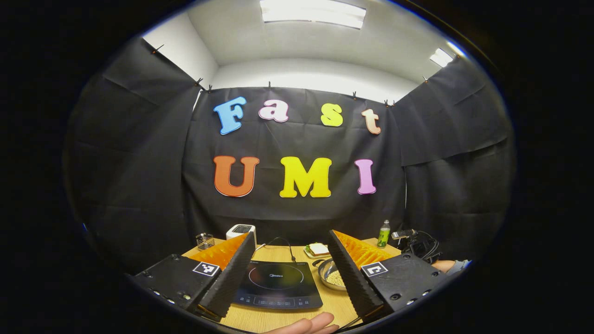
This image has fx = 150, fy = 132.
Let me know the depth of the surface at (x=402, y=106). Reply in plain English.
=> 101.1 centimeters, roughly.
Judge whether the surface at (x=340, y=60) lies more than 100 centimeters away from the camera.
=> yes
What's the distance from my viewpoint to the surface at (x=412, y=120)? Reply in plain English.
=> Somewhere near 90.7 centimeters.
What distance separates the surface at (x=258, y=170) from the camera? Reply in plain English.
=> I'd say 90.9 centimeters.
